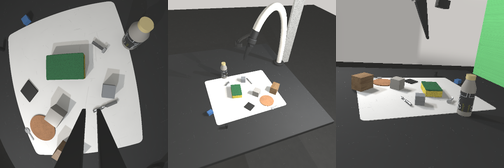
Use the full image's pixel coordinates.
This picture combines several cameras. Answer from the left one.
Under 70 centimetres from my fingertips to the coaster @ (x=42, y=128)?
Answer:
yes
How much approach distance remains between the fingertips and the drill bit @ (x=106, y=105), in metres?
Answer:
Something like 0.180 metres.
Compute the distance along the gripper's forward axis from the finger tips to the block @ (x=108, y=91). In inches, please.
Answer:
It's 6.7 inches.
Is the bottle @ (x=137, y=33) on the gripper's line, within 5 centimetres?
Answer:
no
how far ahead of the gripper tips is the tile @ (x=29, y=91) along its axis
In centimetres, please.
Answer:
Still 20.8 centimetres.
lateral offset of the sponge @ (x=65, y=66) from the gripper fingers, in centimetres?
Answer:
Roughly 6.7 centimetres left for the sponge @ (x=65, y=66).
